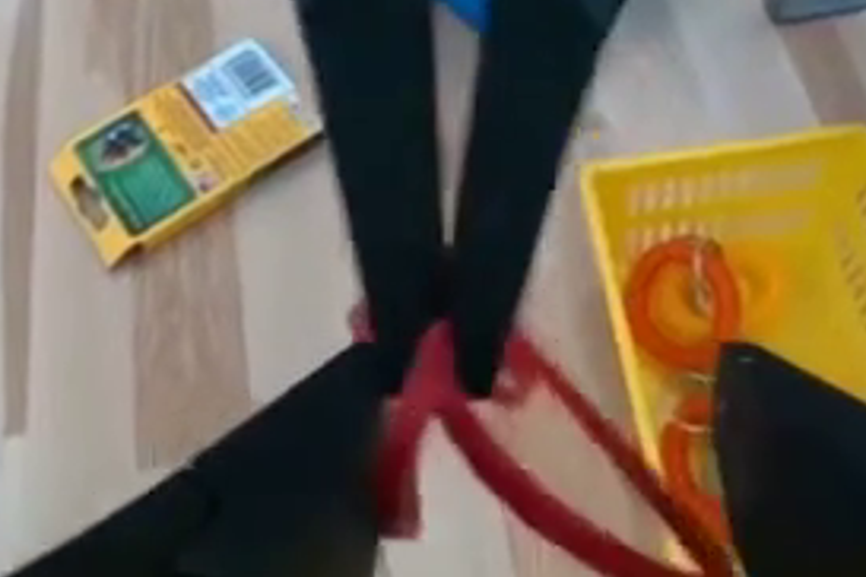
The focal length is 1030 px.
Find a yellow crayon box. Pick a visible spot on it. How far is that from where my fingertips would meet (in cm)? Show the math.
Where the fingertips would meet: pixel (557, 385), depth ≈ 10.9 cm
Yellow crayon box: pixel (204, 134), depth ≈ 46.8 cm
Ahead = object depth - fingertip depth = 46.8 - 10.9 = 35.9 cm
Right of the fingertips ≈ -12.6 cm
Down from the fingertips ≈ -5.3 cm
Distance = sqrt(ahead^2 + right^2 + down^2) = sqrt(35.9^2 + (-12.6)^2 + (-5.3)^2) = 38.4 cm
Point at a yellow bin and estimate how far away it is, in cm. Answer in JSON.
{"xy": [804, 204], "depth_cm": 40.8}
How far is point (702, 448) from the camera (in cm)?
36.8
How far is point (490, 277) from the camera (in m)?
0.098
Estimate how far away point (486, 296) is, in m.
0.098
